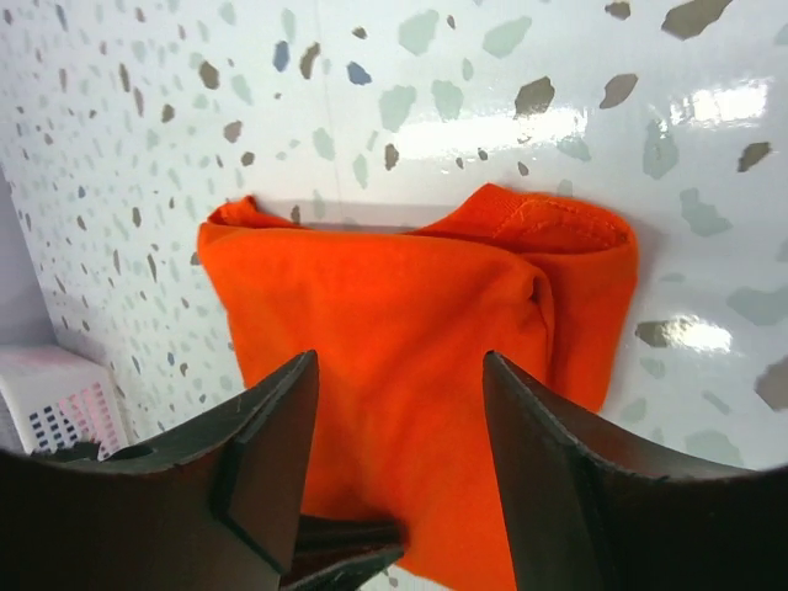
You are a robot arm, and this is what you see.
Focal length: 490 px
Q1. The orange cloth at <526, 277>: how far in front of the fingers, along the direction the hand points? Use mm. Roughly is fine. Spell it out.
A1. Forty-two millimetres.

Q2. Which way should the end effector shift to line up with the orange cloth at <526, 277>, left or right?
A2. Right.

